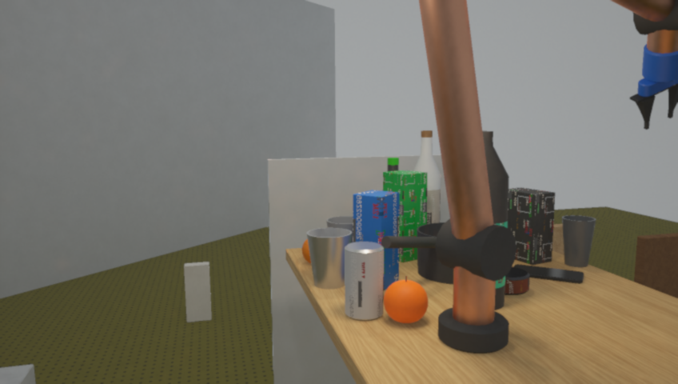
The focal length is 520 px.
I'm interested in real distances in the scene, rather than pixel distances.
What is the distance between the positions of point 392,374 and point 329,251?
0.36 m

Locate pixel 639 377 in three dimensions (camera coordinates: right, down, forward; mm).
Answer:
(390, 240, 672)

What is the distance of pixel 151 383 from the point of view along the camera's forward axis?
2.31 metres

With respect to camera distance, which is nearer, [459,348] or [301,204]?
[459,348]

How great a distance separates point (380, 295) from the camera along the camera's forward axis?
866 mm

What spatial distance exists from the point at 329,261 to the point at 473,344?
35.5cm

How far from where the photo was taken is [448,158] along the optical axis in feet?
2.34

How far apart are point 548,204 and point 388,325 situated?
54.9 centimetres

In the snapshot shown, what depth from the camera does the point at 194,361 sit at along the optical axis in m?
2.53

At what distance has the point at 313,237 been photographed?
1.01m

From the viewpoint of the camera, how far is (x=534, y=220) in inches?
45.79

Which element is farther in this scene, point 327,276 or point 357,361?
point 327,276

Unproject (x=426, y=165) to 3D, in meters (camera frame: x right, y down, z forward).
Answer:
(0.225, -0.069, 1.332)

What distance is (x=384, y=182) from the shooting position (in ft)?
4.07

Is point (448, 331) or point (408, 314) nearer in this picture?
point (448, 331)

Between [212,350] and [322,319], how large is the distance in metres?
1.91

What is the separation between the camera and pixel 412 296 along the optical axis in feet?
2.71
